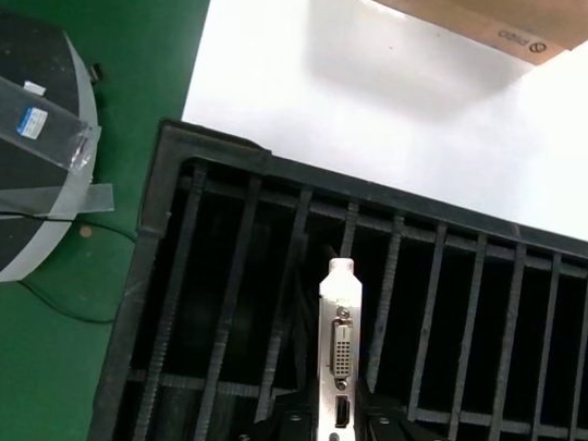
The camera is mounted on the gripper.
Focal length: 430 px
Who is nearer to the camera, the surface at (499,12) or the floor at (125,109)?
a: the surface at (499,12) b: the floor at (125,109)
a
distance from camera to the box at (485,0)?
a: 45.0 centimetres b: 97.9 centimetres
a
Nearer to camera: the surface at (100,284), or the black container at (170,295)?
a: the black container at (170,295) b: the surface at (100,284)
a
So how far is the box at (485,0) from the floor at (125,109)?
a: 294.3 centimetres b: 93.0 centimetres c: 523.4 centimetres d: 165.5 centimetres
b
